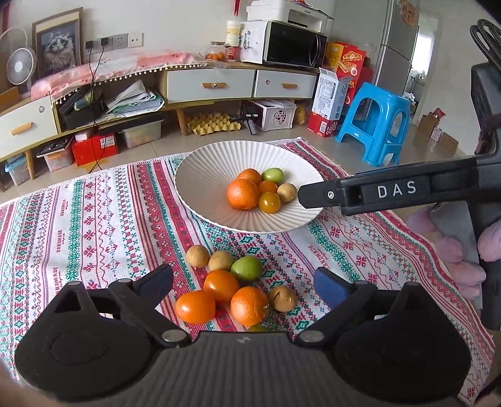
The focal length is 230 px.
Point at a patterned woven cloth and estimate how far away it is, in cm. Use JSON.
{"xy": [100, 228], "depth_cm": 27.0}
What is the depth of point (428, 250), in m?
0.270
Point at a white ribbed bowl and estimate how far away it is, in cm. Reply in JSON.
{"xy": [204, 174], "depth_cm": 34.2}
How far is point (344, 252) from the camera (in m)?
0.280
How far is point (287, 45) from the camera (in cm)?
102.2
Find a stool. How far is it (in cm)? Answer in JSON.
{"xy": [387, 105], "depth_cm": 103.5}
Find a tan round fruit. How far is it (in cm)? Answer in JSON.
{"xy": [197, 255], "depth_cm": 24.0}
